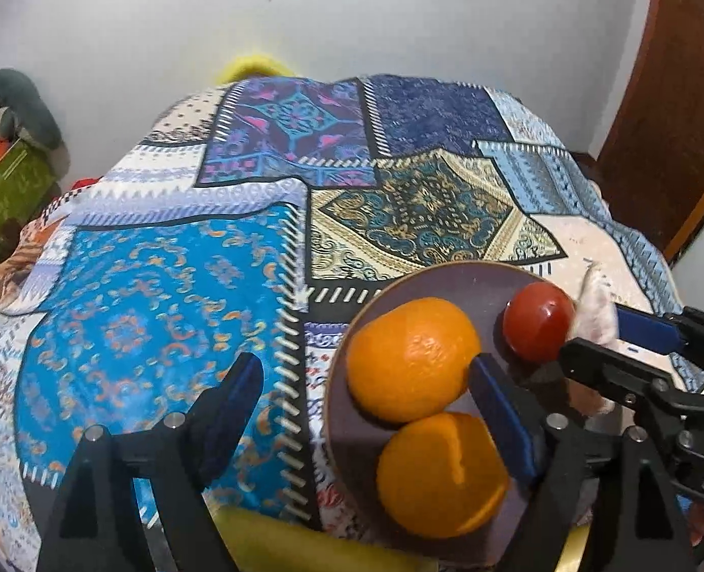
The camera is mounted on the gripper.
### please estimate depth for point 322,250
9.9 inches

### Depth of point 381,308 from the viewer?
7.4 inches

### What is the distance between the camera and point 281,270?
8.5 inches

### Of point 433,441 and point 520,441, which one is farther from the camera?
Point 433,441

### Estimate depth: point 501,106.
15.5 inches

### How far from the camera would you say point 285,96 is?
14.7 inches

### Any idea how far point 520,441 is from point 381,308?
5.0 inches

